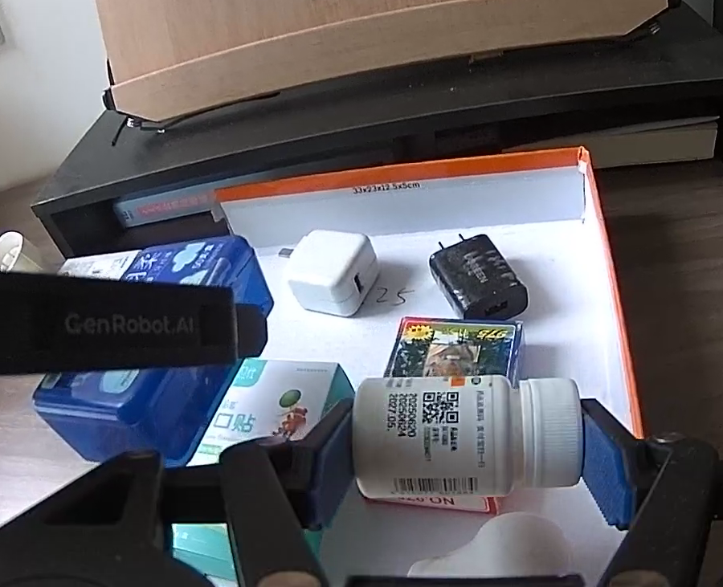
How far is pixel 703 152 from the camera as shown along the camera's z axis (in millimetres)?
334

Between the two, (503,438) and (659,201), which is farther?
(659,201)

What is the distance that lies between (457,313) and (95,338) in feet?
0.692

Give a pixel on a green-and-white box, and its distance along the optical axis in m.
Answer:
(268, 414), 0.248 m

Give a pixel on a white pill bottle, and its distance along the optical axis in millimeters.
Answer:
[460,438], 122 millimeters

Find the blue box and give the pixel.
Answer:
[194, 269]

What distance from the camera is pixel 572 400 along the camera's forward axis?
0.125 m

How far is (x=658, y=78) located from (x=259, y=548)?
1.046 feet

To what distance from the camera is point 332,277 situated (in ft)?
1.011

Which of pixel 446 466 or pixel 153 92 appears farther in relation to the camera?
pixel 153 92

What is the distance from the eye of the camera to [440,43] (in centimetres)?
33.8

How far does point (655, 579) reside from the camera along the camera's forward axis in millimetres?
54

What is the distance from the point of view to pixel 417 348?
27.0 cm

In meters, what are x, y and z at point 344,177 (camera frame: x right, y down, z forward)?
(-0.011, -0.066, 0.343)

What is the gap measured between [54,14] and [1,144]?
0.613 ft

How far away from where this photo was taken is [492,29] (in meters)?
0.328

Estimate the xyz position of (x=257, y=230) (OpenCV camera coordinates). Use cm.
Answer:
(-6.7, -3.9, 37.9)

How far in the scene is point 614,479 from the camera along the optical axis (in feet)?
0.318

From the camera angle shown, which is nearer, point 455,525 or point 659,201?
point 455,525

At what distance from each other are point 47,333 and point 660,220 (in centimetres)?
31.9
